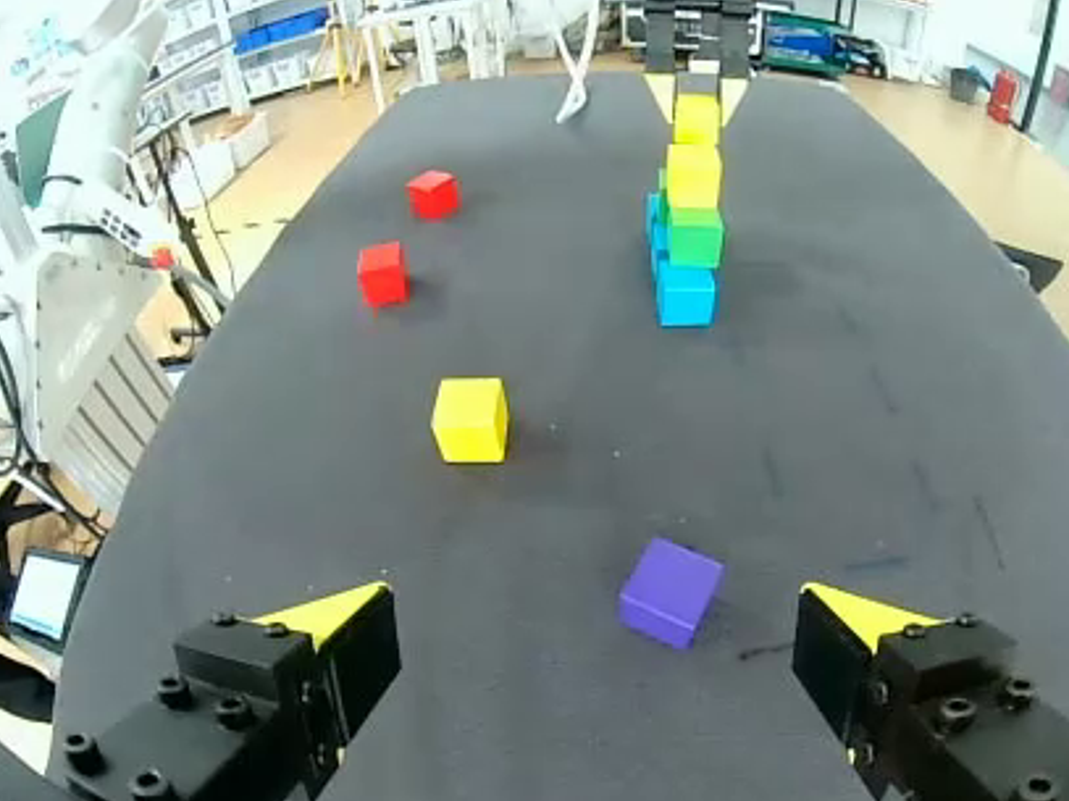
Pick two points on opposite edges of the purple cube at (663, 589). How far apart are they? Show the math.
Actual size ~ 3.1 cm
Edge pixels: (631, 573), (707, 611)
Size in the image = sqrt((707 - 631)**2 + (611 - 573)**2) = 85 px
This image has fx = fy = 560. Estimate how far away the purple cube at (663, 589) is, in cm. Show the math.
Distance from the camera = focal length * actual size / size in the image = 560 * 3.1 / 85 = 20.4 cm
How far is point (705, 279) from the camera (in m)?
0.319
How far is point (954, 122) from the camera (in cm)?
285.4
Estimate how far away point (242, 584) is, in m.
0.217
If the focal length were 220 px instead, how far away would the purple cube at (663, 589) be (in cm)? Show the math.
Distance from the camera = focal length * actual size / size in the image = 220 * 3.1 / 85 = 8.0 cm
